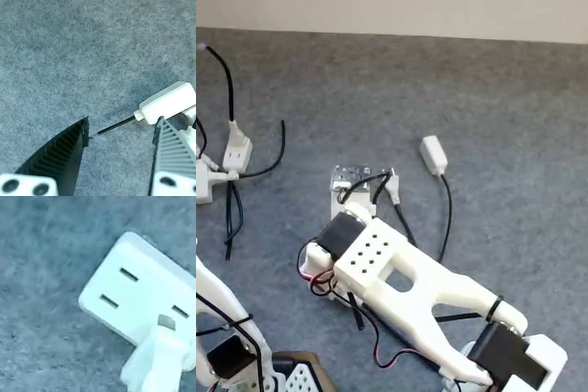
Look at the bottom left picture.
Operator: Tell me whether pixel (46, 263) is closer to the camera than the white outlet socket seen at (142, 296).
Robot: No
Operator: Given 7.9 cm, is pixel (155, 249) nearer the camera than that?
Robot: No
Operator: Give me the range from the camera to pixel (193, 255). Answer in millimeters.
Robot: 163 mm
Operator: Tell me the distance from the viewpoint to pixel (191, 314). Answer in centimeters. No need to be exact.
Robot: 15 cm
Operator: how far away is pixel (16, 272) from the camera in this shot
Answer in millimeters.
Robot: 182 mm
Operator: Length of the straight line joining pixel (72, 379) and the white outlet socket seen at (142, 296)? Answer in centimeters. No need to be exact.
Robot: 6 cm
